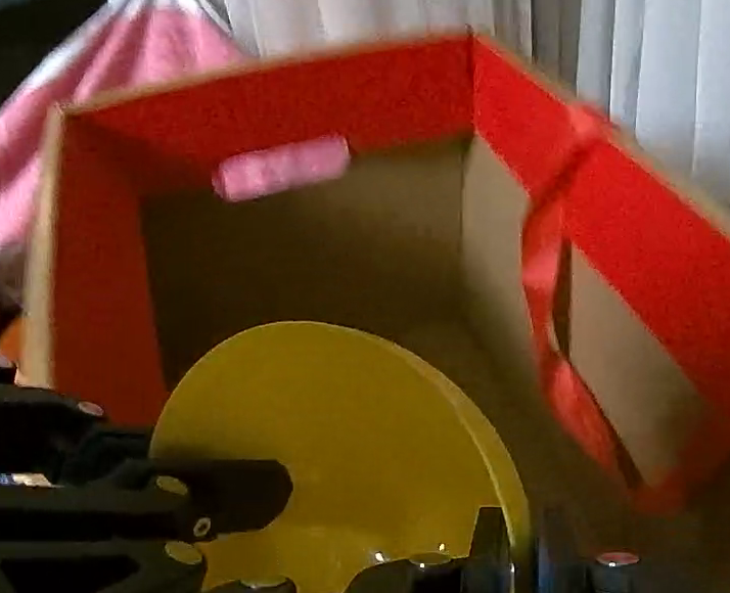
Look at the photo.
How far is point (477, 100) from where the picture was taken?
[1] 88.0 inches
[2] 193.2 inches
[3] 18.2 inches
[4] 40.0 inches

3

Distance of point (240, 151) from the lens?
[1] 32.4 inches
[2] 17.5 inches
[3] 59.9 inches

2

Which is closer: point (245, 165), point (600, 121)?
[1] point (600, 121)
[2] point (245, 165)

1

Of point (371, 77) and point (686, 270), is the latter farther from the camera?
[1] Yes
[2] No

2

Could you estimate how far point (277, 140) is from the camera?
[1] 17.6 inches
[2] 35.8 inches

1

